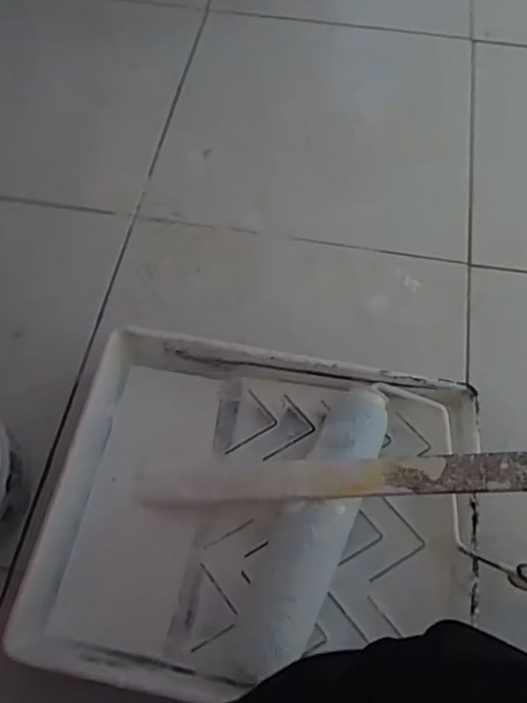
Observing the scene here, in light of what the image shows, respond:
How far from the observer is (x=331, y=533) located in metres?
0.477

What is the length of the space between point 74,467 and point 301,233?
36.4 cm

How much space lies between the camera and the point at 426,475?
439 mm

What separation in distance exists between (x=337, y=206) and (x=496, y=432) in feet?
1.051

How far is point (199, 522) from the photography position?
0.533m

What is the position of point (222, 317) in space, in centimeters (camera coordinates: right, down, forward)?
(-4.5, -3.8, 63.9)

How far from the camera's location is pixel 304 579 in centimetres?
45.9

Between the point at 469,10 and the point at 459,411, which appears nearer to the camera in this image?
the point at 459,411

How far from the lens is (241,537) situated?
1.708 feet

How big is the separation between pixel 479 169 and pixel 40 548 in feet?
2.151

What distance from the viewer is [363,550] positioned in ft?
1.660

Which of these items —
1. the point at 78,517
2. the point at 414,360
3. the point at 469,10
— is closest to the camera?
the point at 78,517

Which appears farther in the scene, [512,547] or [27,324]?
[27,324]

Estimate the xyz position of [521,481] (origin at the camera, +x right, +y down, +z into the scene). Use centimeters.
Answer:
(17.8, 8.9, 40.6)

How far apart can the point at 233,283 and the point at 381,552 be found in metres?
0.319

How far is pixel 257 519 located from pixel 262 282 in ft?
0.864

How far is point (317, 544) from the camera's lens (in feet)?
1.538

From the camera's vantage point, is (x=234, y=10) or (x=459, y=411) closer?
(x=459, y=411)

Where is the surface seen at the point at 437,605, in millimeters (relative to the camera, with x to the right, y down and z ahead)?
(141, 205, 487)

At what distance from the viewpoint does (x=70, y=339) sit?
0.680 metres

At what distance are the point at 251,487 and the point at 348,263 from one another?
0.297 m

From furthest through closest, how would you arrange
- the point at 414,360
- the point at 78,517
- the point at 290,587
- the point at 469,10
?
the point at 469,10 > the point at 414,360 > the point at 78,517 > the point at 290,587

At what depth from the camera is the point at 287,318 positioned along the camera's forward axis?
25.19 inches
